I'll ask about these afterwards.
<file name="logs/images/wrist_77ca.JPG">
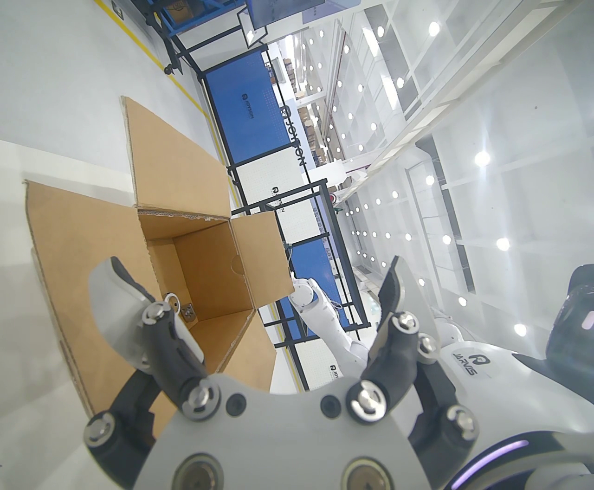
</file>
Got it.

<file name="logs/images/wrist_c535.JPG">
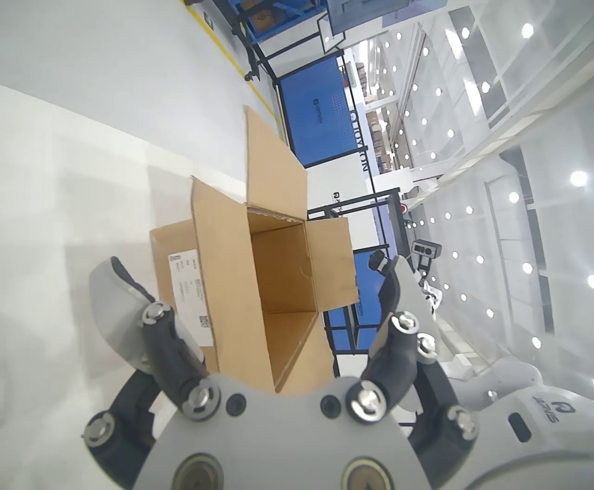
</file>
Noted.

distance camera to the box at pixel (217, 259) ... 0.17 meters
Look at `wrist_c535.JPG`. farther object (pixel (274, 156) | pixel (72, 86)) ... Pixel (72, 86)
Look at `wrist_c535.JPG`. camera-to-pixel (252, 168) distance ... 0.28 meters
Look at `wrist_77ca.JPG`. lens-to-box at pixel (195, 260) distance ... 0.54 meters
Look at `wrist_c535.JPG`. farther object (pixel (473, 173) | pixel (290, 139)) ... Pixel (473, 173)
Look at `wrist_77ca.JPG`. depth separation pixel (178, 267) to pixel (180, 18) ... 1.85 meters
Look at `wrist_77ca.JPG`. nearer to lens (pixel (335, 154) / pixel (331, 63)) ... Pixel (331, 63)
